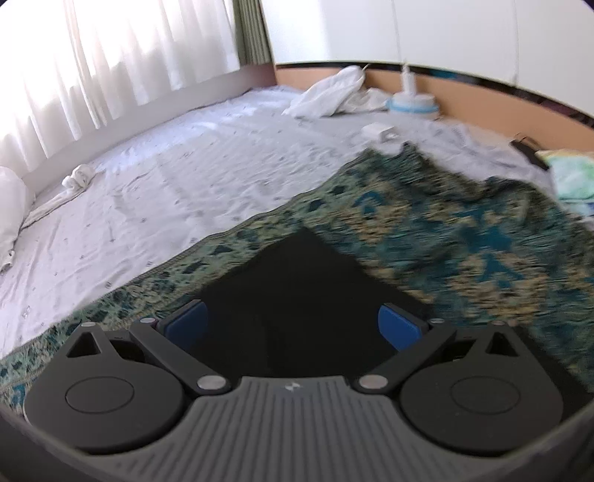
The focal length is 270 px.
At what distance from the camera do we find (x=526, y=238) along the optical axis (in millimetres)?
263

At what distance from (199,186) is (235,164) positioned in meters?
0.098

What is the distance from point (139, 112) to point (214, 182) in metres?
0.944

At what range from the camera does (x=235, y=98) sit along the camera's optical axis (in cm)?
127.8

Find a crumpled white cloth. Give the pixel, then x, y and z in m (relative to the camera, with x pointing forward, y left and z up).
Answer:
(335, 92), at (0.747, -0.123, 0.430)

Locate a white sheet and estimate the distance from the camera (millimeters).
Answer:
(156, 178), 652 millimeters

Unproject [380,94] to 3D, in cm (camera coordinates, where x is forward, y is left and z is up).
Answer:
(72.4, -25.8, 42.3)

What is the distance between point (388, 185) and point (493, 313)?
0.246 m

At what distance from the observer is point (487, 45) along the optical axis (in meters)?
0.426

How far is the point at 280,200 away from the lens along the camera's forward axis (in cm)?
44.4

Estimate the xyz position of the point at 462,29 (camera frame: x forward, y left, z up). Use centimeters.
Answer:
(45.2, -42.7, 52.4)

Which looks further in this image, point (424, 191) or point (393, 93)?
point (393, 93)

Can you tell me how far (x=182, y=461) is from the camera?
0.032 meters

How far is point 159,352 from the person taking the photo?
0.067 m

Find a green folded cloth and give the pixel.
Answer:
(571, 175)

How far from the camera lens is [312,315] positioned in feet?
0.891

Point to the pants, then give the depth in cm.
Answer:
(300, 282), 30.7 cm

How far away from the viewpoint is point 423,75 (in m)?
0.643

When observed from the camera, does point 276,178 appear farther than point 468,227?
Yes

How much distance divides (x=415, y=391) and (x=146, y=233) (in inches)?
19.89

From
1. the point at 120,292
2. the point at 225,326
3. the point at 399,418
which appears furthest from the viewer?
the point at 120,292
